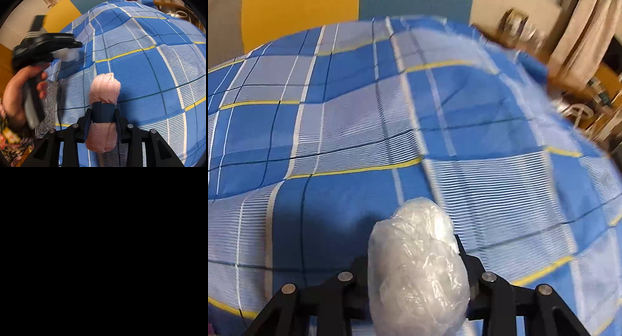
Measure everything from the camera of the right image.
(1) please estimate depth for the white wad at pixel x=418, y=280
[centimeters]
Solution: approximately 6.7 centimeters
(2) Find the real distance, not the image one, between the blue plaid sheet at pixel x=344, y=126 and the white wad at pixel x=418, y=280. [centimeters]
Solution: approximately 25.0 centimeters
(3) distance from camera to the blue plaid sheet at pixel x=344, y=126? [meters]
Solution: approximately 0.268 meters
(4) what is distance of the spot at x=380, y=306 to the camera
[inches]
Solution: approximately 2.5 inches
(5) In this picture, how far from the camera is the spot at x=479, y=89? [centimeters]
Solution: approximately 26.3 centimeters
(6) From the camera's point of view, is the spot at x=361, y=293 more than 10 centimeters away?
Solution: nope
